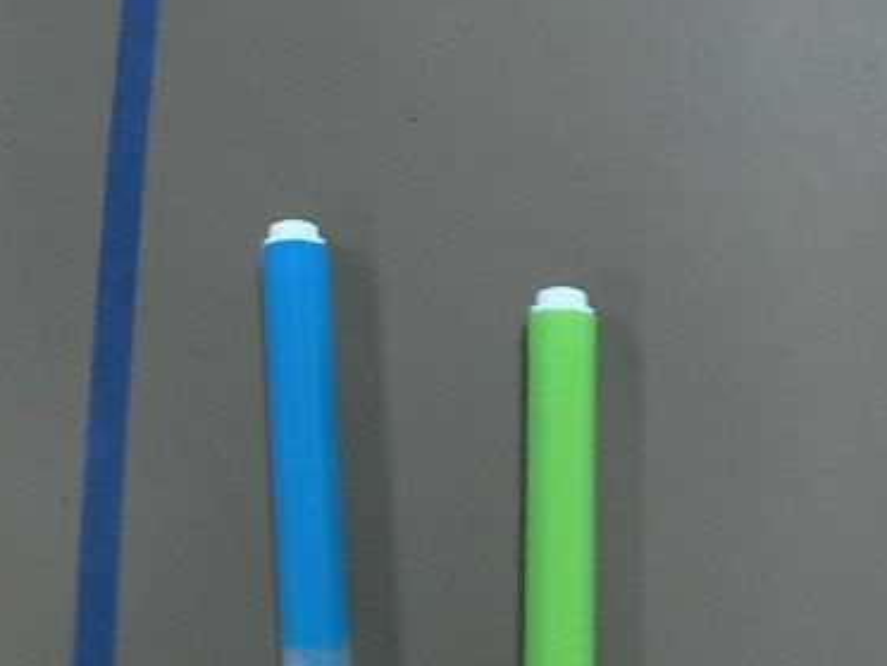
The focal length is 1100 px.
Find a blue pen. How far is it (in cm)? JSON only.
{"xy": [299, 280], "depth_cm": 26.4}
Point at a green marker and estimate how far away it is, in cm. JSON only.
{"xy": [563, 325], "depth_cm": 25.9}
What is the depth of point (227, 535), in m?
0.27
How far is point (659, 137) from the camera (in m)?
0.28
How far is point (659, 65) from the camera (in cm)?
28.7
